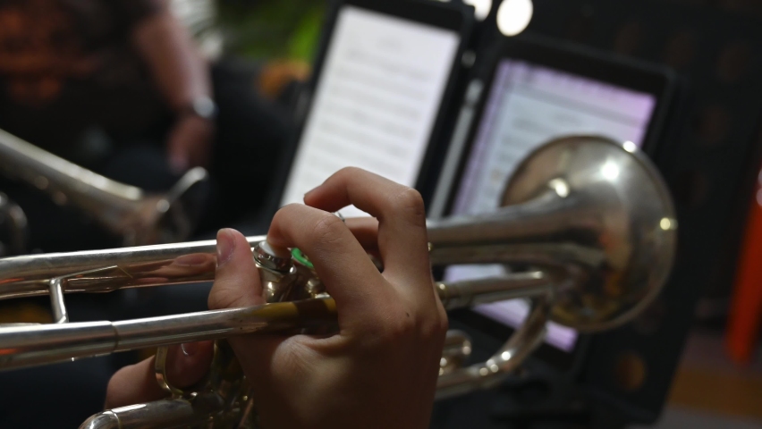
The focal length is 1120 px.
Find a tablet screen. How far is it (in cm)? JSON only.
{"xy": [526, 129], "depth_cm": 90.5}
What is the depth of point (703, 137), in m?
0.824
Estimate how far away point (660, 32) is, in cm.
86.0
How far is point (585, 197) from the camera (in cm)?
79.7
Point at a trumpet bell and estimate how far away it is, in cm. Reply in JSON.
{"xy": [576, 229], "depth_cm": 78.8}
